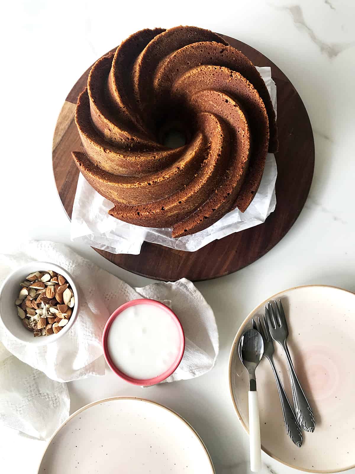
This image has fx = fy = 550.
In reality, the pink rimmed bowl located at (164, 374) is 9.3 centimetres wide.
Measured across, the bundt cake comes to 21.7 centimetres.
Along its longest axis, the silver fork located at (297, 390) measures 15.4 centimetres.
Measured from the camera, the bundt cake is 60.6 centimetres away.
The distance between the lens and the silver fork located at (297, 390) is 62.4 centimetres.
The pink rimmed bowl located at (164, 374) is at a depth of 60.3 centimetres.
